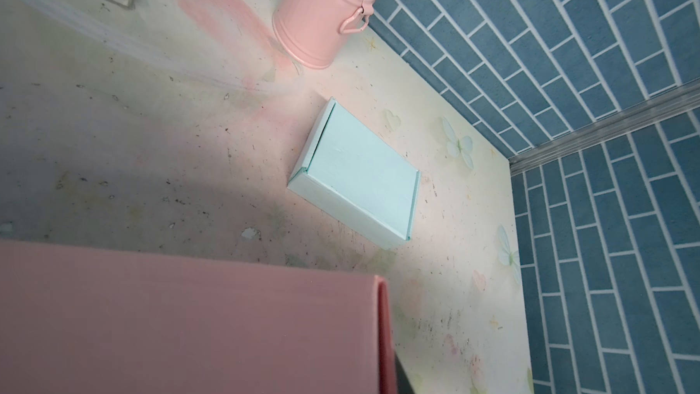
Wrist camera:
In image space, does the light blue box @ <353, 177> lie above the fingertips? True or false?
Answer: True
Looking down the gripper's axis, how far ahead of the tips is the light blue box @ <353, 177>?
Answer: About 211 mm
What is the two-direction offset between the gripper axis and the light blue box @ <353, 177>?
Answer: Right: 3 mm and down: 22 mm
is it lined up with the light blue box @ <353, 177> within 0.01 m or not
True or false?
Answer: False
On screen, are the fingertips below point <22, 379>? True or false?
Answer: False
